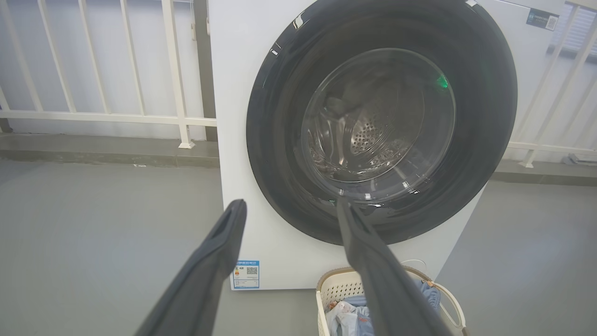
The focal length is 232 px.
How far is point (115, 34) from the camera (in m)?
0.918
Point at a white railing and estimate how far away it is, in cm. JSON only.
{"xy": [107, 116], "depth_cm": 105.7}
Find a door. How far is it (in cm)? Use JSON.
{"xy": [274, 154], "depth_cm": 40.0}
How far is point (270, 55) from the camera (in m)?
0.323
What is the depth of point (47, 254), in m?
0.639
